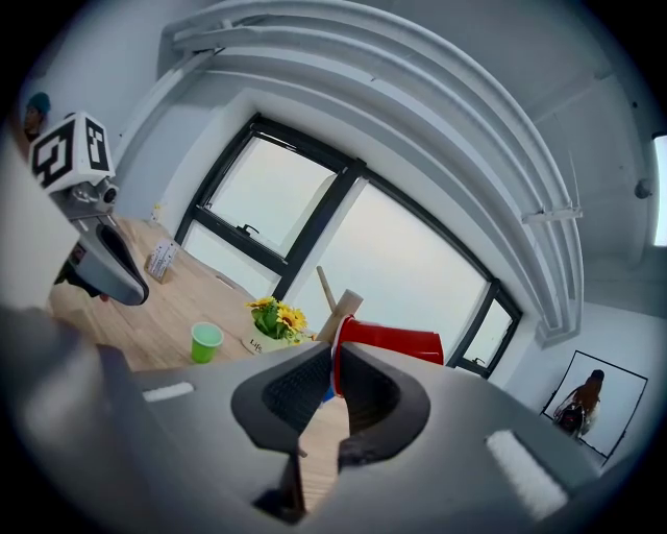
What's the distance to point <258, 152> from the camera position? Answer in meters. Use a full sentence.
The range from the camera to point <258, 152> is 0.99 metres.

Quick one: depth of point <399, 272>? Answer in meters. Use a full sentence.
Seen from the camera, point <399, 272> lies at a depth of 1.14 metres.

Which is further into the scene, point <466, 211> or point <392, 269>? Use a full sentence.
Of point <466, 211> and point <392, 269>, the more distant from the viewpoint is point <392, 269>.

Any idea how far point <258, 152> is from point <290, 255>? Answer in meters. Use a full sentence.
The distance from point <258, 152> to point <290, 255> is 0.85 metres.

